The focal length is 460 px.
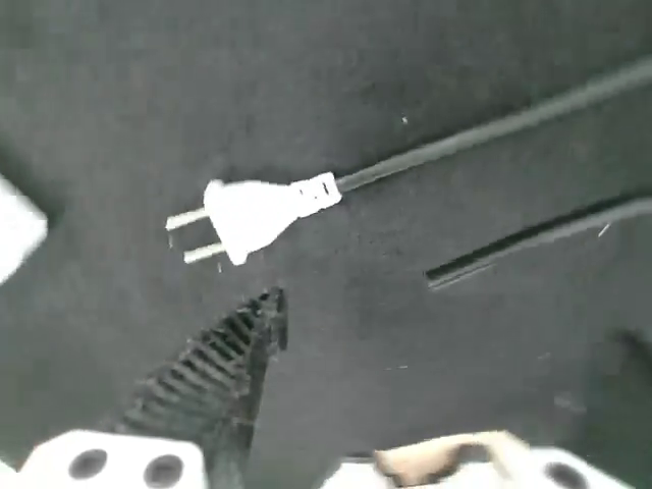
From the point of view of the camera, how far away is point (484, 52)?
12.6 cm

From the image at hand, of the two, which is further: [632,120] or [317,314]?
[317,314]

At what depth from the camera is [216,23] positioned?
12.3cm

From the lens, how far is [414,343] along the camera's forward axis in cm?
18.1

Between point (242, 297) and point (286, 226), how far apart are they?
1.59 inches

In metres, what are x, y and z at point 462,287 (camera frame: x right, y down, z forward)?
(0.051, 0.018, 0.166)

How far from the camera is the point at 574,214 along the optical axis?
151mm

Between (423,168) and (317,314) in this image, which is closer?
(423,168)

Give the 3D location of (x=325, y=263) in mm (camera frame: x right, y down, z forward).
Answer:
(2, 9, 162)

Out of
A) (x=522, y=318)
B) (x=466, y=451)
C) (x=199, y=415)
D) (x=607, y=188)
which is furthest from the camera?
(x=466, y=451)

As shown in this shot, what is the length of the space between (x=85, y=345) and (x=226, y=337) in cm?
11.0

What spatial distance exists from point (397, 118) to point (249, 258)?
6.9cm

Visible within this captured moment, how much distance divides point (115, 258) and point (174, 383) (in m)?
0.085

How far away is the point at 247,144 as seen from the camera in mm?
140

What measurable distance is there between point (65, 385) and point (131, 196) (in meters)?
0.102

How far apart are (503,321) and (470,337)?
14 mm

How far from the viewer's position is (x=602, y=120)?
13.5 cm

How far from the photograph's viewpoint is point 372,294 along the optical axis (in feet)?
0.554

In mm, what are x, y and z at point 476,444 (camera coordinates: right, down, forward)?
(71, 95, 212)

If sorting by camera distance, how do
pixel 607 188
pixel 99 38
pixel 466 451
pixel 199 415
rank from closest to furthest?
pixel 199 415
pixel 99 38
pixel 607 188
pixel 466 451

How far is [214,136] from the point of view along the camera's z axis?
0.139 m

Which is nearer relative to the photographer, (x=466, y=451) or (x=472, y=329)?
(x=472, y=329)

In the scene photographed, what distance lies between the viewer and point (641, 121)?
0.445 feet
